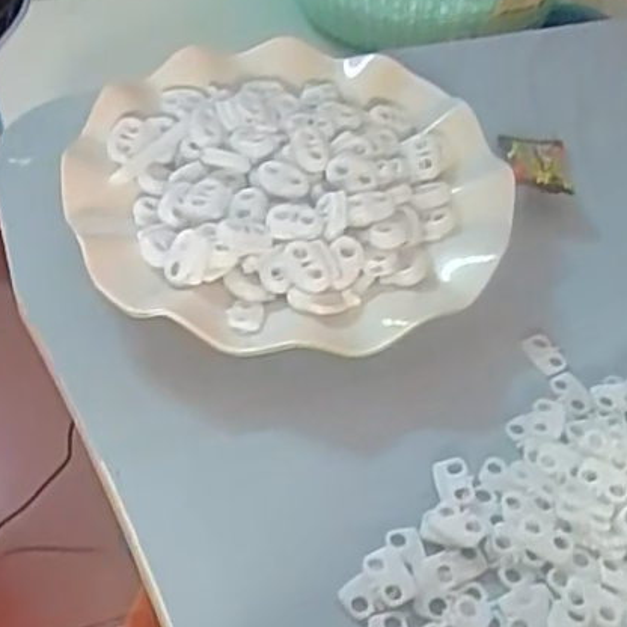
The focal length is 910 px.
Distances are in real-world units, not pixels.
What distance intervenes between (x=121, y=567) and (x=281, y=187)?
32.43 inches

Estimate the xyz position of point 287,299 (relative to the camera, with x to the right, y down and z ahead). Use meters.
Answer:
(-0.010, -0.005, 0.340)

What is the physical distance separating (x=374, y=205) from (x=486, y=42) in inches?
6.92

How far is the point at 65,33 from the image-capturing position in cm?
65.6

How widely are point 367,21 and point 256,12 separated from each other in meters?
0.110

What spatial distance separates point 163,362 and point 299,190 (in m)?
0.087

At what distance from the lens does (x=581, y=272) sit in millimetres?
386

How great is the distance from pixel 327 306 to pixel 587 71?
22.9 cm

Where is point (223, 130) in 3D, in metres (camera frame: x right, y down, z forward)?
(-0.038, -0.077, 0.380)

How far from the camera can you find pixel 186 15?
66.7 cm

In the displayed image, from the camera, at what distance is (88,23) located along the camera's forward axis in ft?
2.172

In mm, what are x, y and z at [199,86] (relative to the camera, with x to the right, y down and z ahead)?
(-51, -102, 404)

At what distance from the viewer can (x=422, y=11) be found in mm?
542

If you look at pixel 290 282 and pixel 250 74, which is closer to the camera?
pixel 290 282

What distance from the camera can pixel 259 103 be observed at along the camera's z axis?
387 millimetres

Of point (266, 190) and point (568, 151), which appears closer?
point (266, 190)

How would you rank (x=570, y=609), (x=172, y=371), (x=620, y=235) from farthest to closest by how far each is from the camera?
(x=620, y=235)
(x=172, y=371)
(x=570, y=609)

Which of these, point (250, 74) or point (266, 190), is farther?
point (250, 74)

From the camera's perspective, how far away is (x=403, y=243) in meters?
0.358

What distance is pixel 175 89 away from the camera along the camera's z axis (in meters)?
0.405

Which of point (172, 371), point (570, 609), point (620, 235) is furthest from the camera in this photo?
point (620, 235)

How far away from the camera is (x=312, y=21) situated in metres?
0.600

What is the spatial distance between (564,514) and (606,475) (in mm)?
21
